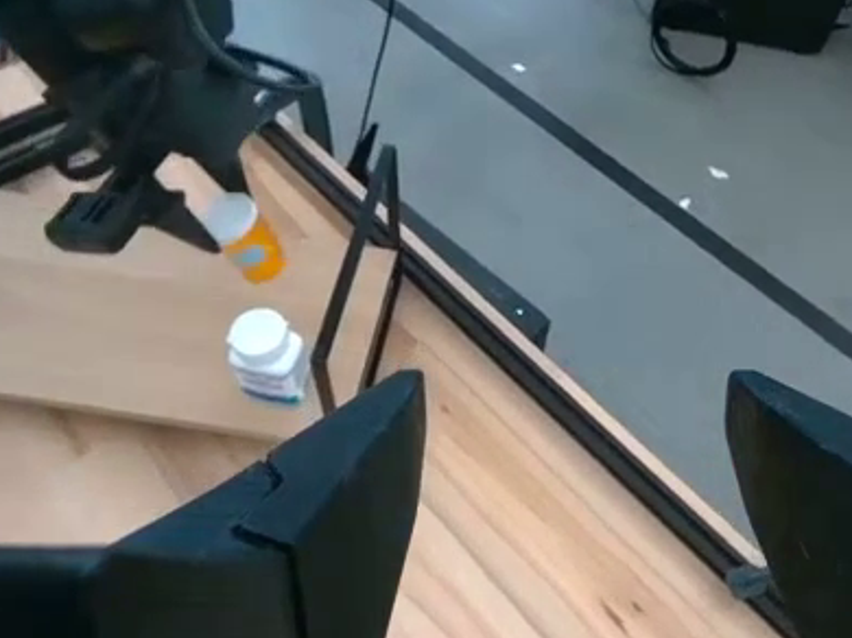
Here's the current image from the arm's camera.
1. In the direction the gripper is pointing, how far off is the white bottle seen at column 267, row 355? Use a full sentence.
The gripper's remaining advance to be level with the white bottle seen at column 267, row 355 is 358 mm.
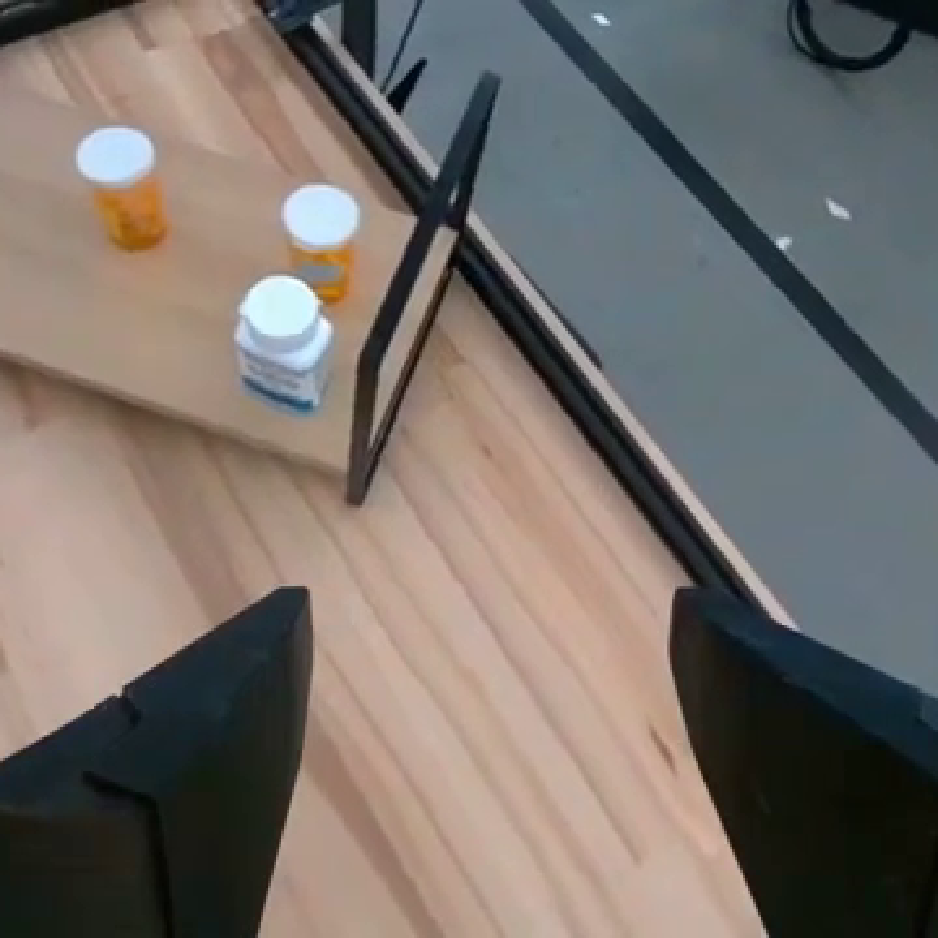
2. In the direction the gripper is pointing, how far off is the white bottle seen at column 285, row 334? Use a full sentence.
The gripper's remaining advance to be level with the white bottle seen at column 285, row 334 is 348 mm.
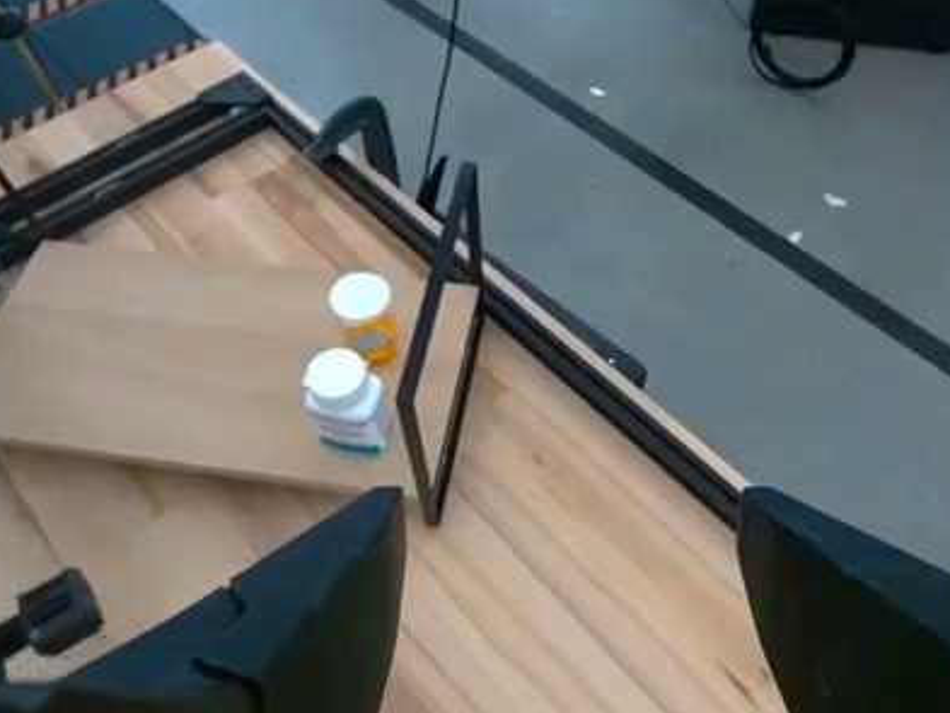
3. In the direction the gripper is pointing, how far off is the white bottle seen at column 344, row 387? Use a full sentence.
The gripper's remaining advance to be level with the white bottle seen at column 344, row 387 is 381 mm.
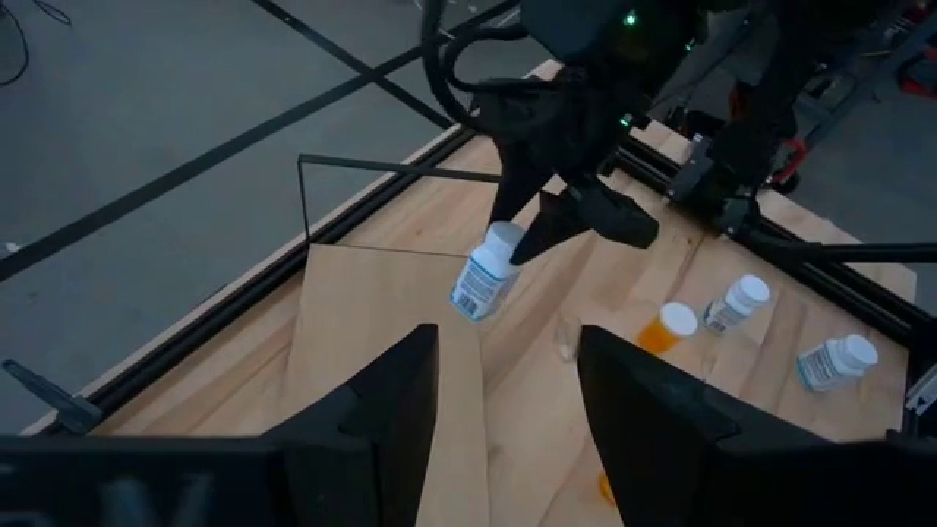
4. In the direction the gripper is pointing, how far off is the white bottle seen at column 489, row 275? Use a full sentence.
The gripper's remaining advance to be level with the white bottle seen at column 489, row 275 is 281 mm.
